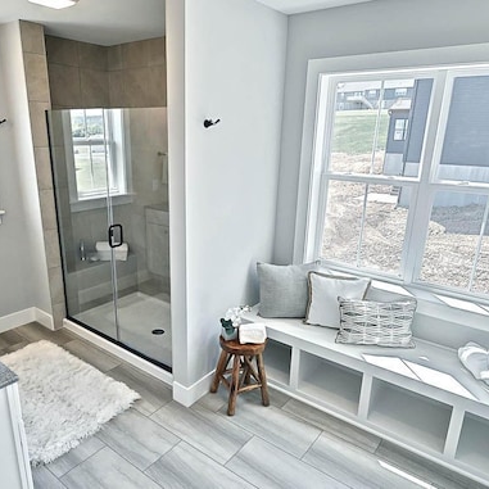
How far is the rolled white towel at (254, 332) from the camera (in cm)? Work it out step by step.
Edges: (238, 333), (266, 333)
True size ≈ 17.9 cm
Size in pixels = 266 - 238 = 28 px
Focal length ≈ 380 px
Distance = focal length · true size / size in pixels = 380 · 17.9 / 28 = 242.9 cm
